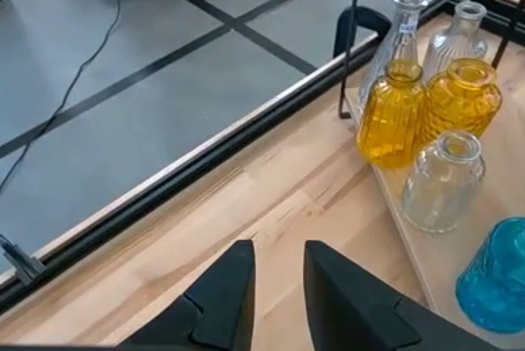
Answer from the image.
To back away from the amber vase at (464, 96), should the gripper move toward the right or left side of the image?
left
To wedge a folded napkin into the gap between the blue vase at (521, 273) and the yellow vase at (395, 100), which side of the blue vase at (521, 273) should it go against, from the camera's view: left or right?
left
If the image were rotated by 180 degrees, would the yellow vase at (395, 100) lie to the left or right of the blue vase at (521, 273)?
right
